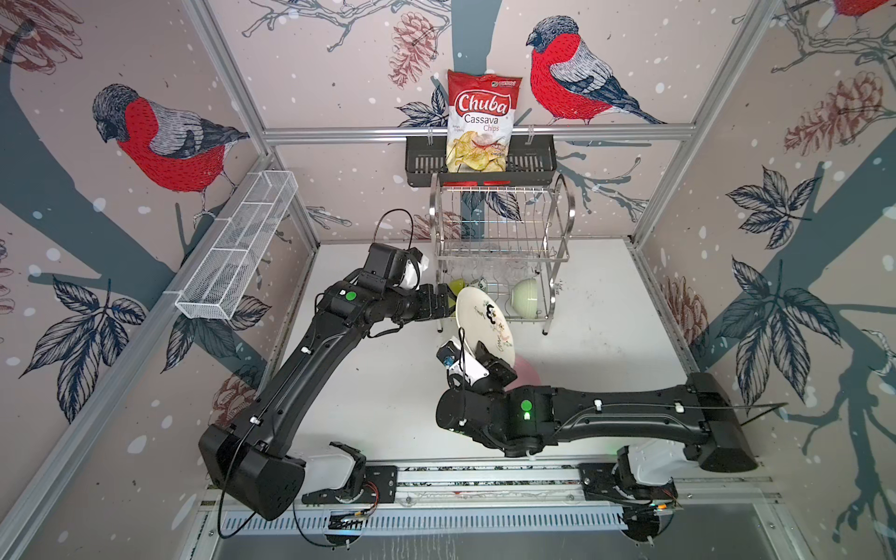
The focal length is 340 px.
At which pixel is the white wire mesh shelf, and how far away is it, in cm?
(222, 269), 74.8 cm
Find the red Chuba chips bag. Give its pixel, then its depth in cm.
(483, 109), 84.4 cm
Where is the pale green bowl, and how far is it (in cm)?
(525, 296), 90.5 cm
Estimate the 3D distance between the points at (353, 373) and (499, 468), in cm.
44.0
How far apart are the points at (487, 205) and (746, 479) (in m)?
0.977
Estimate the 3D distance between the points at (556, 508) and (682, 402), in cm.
46.1
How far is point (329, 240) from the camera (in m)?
1.269
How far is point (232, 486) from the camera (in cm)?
41.7
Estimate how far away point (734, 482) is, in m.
0.757
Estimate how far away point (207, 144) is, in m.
0.783
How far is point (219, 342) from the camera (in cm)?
80.1
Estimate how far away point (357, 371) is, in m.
0.920
